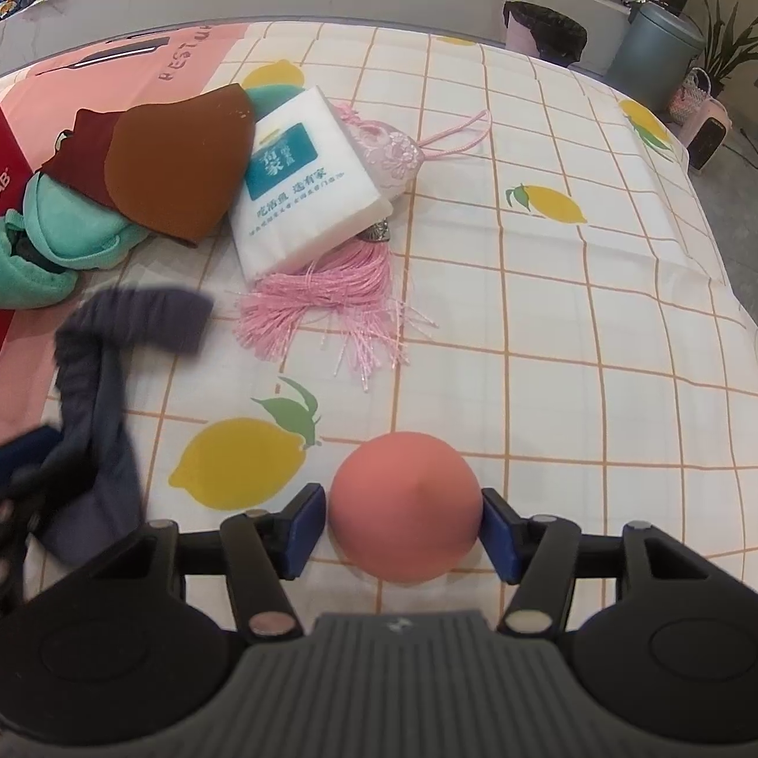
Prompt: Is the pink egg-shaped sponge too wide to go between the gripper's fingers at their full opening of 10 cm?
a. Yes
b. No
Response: b

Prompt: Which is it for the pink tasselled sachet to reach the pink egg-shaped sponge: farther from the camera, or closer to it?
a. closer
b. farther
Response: a

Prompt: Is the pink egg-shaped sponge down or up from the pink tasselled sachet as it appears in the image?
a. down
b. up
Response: a

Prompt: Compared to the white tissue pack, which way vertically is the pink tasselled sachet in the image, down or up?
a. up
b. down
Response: b

